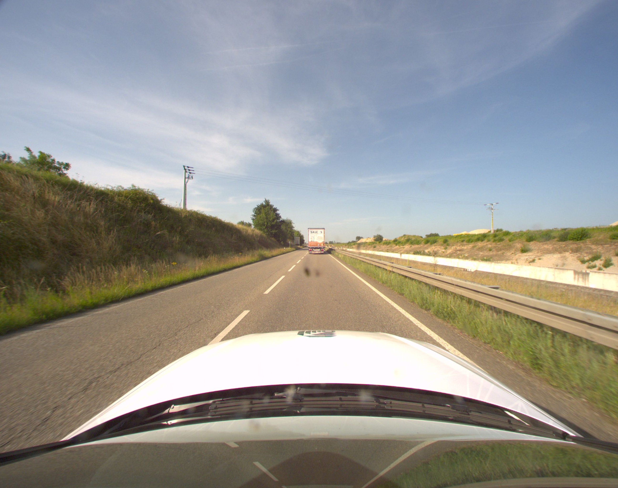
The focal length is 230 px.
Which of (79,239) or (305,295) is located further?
(79,239)

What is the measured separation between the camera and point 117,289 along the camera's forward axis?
6.95m

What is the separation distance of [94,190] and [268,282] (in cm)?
1614

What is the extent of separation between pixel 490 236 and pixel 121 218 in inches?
3286

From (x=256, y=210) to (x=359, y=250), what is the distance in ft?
172

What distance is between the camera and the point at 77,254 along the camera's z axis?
398 inches

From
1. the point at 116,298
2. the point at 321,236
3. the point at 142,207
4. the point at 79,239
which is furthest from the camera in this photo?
the point at 321,236

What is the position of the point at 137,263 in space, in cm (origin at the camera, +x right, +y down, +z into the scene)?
(-927, 110, 1216)

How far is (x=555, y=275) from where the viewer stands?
99.0ft

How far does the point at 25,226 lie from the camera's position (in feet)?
28.7

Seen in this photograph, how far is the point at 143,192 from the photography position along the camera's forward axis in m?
20.1

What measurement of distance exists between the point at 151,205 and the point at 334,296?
64.4 feet

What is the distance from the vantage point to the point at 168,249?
16031mm

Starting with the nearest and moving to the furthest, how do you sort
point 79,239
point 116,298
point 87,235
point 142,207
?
point 116,298 → point 79,239 → point 87,235 → point 142,207

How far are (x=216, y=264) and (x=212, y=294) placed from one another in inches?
329

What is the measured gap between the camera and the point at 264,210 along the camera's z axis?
65828 millimetres

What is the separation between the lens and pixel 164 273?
10.0 metres

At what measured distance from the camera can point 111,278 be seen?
8.35 m

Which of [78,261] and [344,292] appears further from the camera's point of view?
[78,261]

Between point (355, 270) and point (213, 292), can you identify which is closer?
point (213, 292)

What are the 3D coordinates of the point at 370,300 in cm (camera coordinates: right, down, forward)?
(159, 158, 644)

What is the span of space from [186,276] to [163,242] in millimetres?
8022

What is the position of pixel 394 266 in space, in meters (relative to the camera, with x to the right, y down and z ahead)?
(3.08, 0.91, 8.79)
